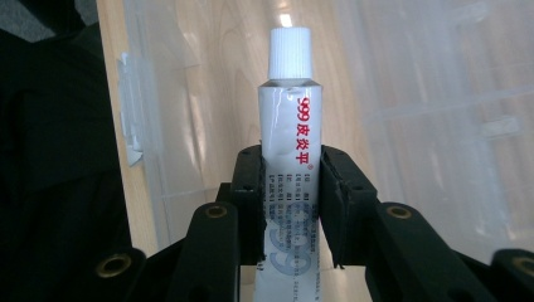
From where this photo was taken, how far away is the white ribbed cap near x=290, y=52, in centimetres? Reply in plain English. The estimated depth of the white ribbed cap near x=290, y=52 from the camera is 9.2cm.
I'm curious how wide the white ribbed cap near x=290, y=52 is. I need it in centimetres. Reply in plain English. The real-world width of the white ribbed cap near x=290, y=52 is close to 1.4cm.
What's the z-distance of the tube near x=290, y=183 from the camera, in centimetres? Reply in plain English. Measured from the camera, the tube near x=290, y=183 is 9.3cm away.
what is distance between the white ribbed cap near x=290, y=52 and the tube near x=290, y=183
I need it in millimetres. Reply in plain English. Going straight from the white ribbed cap near x=290, y=52 to the tube near x=290, y=183 covers 44mm.
